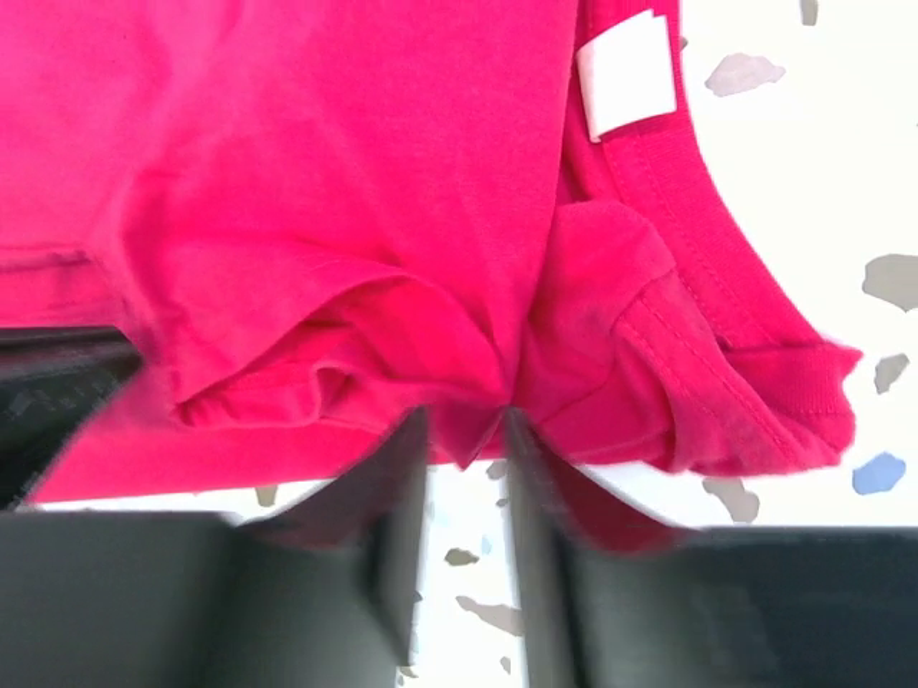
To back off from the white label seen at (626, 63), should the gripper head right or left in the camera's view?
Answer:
left
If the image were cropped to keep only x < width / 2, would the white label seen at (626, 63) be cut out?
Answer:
yes
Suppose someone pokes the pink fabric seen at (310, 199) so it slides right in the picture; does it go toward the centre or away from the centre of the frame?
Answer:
toward the centre
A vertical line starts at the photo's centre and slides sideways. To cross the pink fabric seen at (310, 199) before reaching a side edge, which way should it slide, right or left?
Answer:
left
